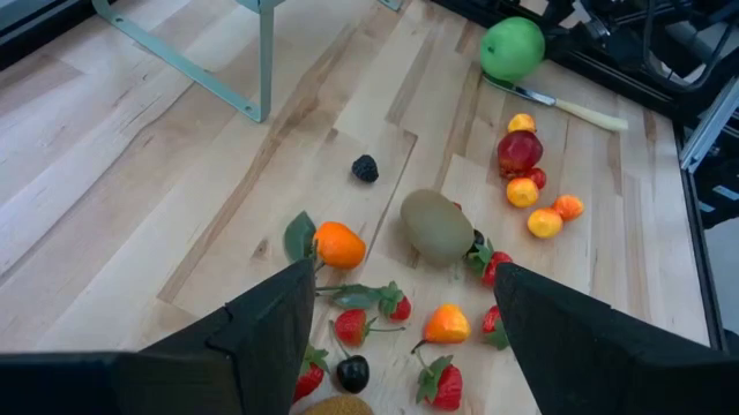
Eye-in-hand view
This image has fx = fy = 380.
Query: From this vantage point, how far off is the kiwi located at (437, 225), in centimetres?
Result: About 31.9 centimeters
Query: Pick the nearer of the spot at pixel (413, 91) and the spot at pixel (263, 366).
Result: The spot at pixel (263, 366)
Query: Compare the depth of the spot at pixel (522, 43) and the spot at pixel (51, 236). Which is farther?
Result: The spot at pixel (522, 43)
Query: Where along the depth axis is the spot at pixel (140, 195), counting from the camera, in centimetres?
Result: About 30.2 centimeters
